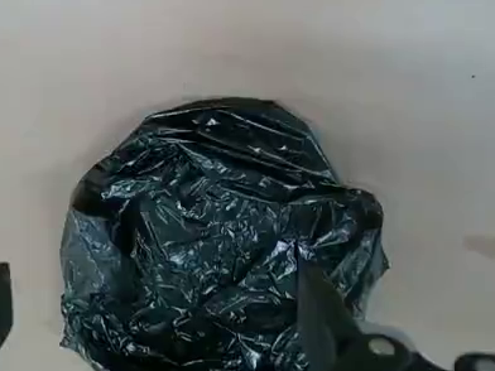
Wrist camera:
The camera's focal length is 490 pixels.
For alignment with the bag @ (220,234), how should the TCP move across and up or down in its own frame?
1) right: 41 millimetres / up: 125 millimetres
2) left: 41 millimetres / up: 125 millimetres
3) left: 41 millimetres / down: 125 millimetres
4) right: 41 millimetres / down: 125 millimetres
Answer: 4
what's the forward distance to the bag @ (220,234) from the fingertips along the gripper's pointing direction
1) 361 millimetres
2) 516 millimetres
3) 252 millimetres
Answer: 1
